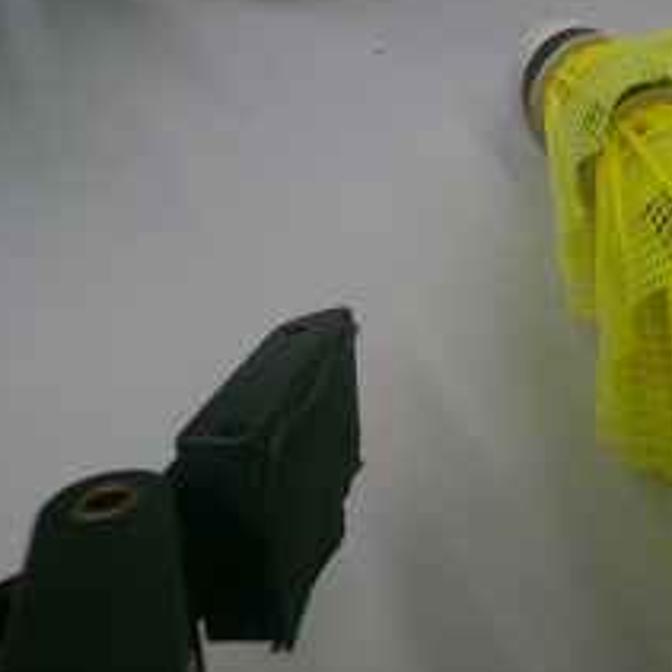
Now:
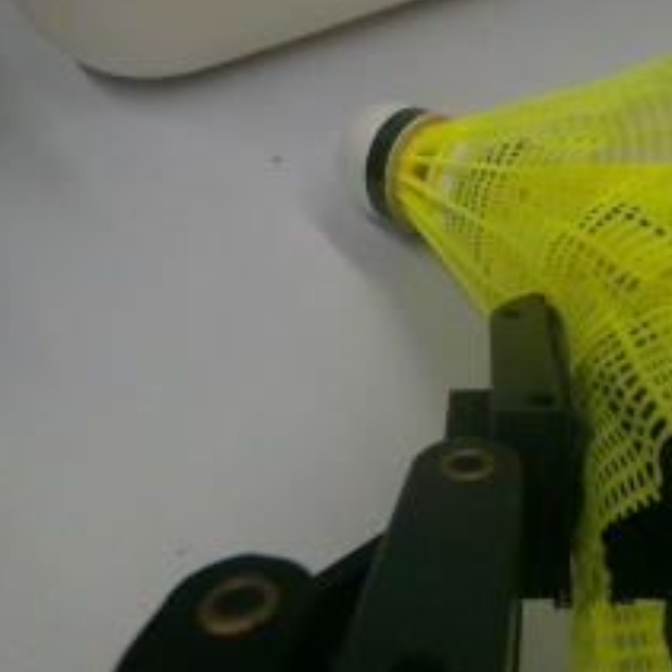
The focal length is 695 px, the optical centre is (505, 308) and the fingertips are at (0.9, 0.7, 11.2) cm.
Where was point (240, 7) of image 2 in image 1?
out of view
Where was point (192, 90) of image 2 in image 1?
out of view
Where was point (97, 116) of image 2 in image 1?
[224, 10]
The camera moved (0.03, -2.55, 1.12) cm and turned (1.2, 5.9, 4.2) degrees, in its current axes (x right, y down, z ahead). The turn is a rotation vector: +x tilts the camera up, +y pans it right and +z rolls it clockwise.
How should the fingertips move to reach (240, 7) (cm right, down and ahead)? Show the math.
Same point in image 1: out of view, so can't triangulate
Depth by eye ≈ 18.3 cm
Right of the camera = (x - centre x) * depth / focal length = (240 - 505) * 18.3 / 695 = -7.0 cm
Down from the camera = (y - centre y) * depth / focal length = (7 - 308) * 18.3 / 695 = -7.9 cm
From the fingertips = (right, down, depth) - fingertips = (-7.0, -7.9, 18.3) - (0.9, 0.7, 11.2) = (-7.9, -8.6, 7.1) cm
Between the fingers? no
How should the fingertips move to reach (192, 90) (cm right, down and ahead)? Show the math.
Same point in image 1: out of view, so can't triangulate
Depth by eye ≈ 19.2 cm
Right of the camera = (x - centre x) * depth / focal length = (192 - 505) * 19.2 / 695 = -8.6 cm
Down from the camera = (y - centre y) * depth / focal length = (90 - 308) * 19.2 / 695 = -6.0 cm
From the fingertips = (right, down, depth) - fingertips = (-8.6, -6.0, 19.2) - (0.9, 0.7, 11.2) = (-9.5, -6.7, 8.0) cm
Between the fingers? no
